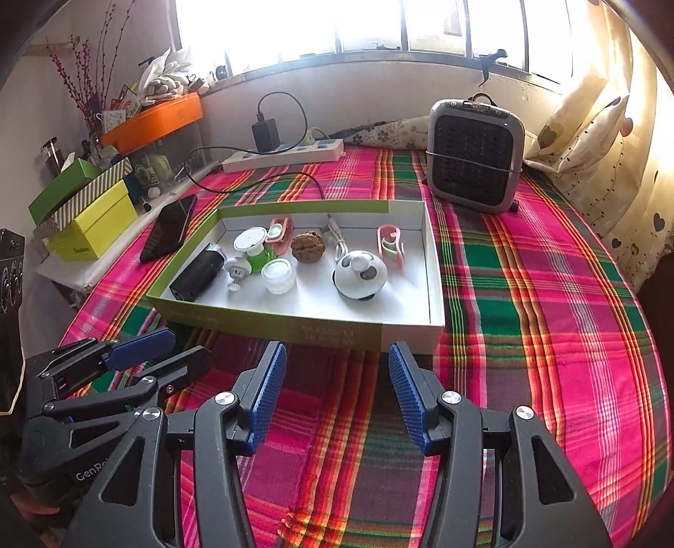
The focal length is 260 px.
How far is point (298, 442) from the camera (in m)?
0.13
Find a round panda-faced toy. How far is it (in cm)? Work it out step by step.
Pixel: (361, 272)
Edges: (350, 298), (370, 253)
Size in the image = sqrt((370 - 350)^2 + (298 - 253)^2) = 49 px
Physical size ≈ 3.9 cm
Depth = focal length * physical size / size in the image = 260 * 3.9 / 49 = 20.7 cm
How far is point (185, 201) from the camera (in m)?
0.38
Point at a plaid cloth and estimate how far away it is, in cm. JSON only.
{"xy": [546, 326], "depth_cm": 15.9}
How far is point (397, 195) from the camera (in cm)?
32.1
